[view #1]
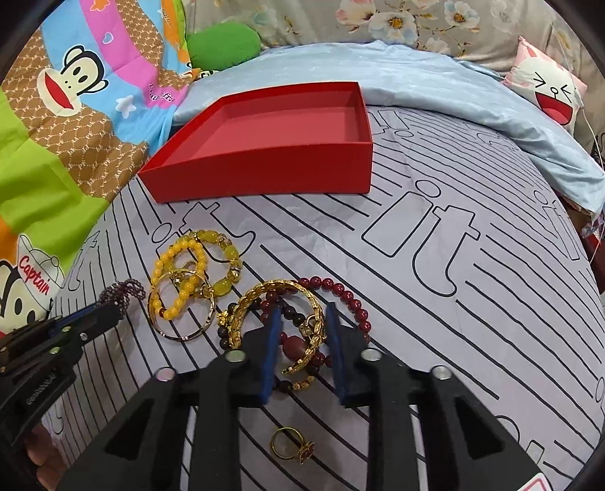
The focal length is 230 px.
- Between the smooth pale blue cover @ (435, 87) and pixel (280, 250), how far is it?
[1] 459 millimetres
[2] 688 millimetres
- 1
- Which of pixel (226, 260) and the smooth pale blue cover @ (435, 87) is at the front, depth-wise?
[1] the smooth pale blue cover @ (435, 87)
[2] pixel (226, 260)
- 2
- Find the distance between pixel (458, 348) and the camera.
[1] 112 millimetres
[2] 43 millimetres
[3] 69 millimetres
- 1
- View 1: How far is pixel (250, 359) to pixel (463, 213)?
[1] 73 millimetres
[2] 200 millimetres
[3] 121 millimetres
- 2
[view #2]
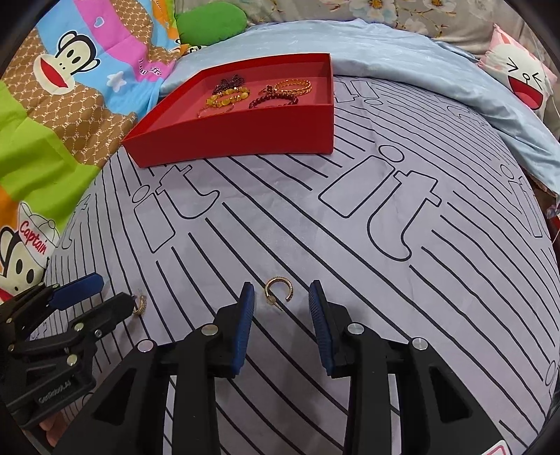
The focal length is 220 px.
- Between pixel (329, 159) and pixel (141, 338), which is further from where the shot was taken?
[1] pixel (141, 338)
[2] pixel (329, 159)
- 2
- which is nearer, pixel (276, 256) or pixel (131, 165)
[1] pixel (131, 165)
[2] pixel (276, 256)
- 2
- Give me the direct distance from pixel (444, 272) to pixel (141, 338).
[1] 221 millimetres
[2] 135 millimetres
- 1
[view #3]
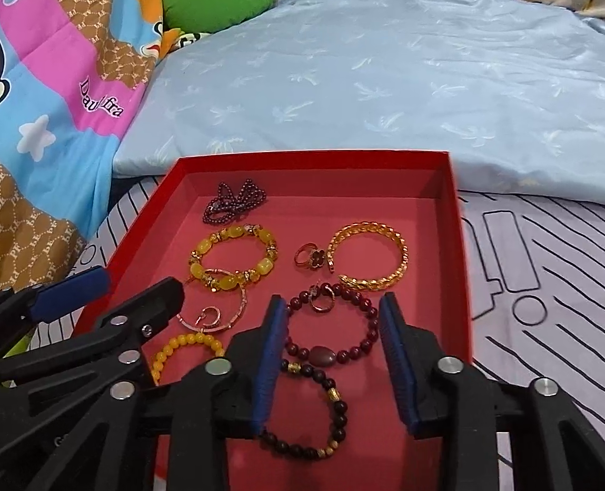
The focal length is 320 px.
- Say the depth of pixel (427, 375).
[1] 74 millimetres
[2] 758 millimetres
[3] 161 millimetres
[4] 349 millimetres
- 1
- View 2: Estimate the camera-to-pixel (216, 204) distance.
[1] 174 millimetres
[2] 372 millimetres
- 1
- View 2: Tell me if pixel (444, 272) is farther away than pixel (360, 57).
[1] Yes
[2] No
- 2
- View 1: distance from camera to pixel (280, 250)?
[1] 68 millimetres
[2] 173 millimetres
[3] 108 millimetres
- 2
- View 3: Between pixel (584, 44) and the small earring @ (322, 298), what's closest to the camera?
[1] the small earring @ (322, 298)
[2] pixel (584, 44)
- 1
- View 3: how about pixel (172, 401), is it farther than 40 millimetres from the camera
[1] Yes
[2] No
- 1
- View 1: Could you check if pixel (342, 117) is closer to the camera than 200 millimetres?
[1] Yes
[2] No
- 2
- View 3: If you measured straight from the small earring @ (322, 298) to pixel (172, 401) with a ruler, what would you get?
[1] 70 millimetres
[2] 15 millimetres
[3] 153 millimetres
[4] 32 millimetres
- 3
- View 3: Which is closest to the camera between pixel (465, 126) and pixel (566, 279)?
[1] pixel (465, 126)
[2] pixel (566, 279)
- 2
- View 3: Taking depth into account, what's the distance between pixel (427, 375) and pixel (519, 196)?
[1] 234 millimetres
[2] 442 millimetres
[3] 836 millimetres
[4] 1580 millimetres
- 1
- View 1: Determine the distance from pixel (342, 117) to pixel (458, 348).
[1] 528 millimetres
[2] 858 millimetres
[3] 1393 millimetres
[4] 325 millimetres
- 4
